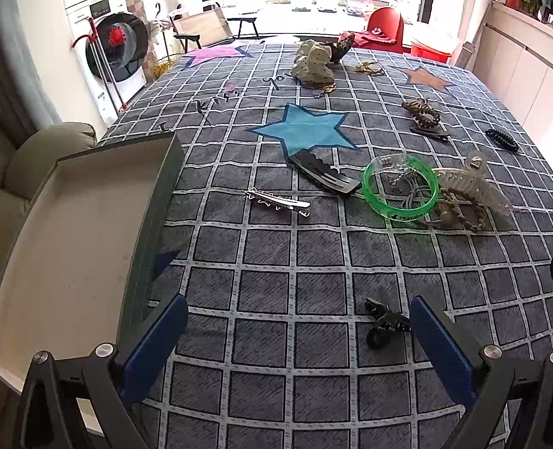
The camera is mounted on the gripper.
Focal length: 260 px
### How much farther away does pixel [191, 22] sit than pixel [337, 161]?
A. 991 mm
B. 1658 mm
A

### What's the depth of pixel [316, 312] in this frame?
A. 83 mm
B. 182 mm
B

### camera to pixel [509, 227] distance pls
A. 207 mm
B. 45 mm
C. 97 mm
A

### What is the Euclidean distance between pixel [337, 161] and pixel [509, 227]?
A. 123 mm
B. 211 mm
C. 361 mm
B

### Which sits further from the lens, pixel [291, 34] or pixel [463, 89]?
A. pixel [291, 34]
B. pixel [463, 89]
A

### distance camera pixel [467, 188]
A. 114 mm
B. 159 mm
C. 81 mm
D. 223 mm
D

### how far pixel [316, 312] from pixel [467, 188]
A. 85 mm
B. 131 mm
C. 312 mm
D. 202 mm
D

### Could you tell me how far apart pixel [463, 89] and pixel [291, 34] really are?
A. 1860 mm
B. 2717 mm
A

